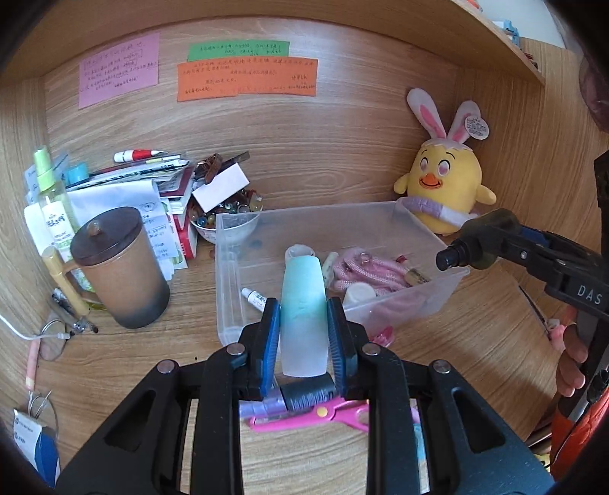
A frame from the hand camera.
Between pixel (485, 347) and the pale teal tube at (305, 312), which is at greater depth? Pixel (485, 347).
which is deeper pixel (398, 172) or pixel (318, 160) Pixel (398, 172).
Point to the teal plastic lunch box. Not in the image.
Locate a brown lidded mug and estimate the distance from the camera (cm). (118, 267), 16.1 cm
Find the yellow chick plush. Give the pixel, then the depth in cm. (443, 183), 33.1 cm
